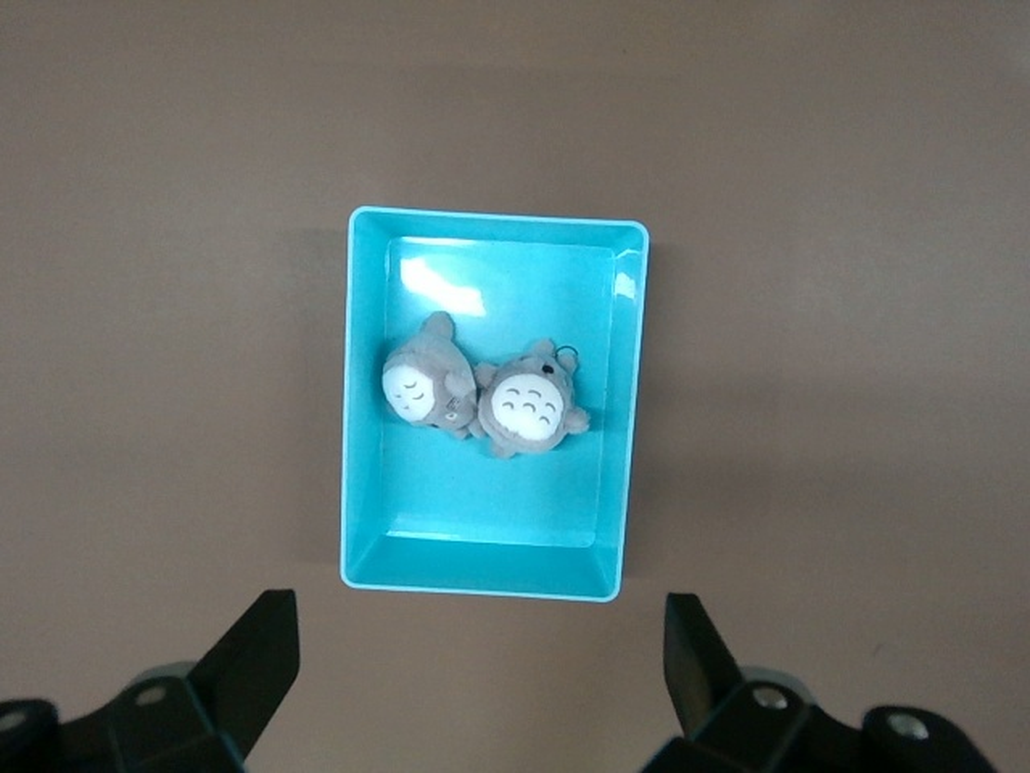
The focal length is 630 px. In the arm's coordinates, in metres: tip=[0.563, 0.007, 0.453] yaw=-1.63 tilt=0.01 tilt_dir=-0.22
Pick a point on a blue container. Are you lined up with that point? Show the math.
Blue container: at (361, 403)
Going straight down, the gripper lands at: (508, 428)
Offset right in the picture ~ -0.130 m
Offset up in the picture ~ 0.023 m
Picture right, in the arm's axes = (cos(yaw), sin(yaw)) = (cos(-1.63), sin(-1.63)) = (-0.059, -0.998)
Picture up, in the arm's axes = (-sin(yaw), cos(yaw)) = (0.998, -0.059)
Move = offset right * picture right + offset up * picture up = -0.130 * (-0.059, -0.998) + 0.023 * (0.998, -0.059) = (0.031, 0.128) m
New position = tip + move = (0.563, 0.007) + (0.031, 0.128) = (0.594, 0.135) m
Length of the move = sqrt(0.031**2 + 0.128**2) = 0.132 m
Lined up (within 0.02 m)? 0.132 >= 0.02, so no
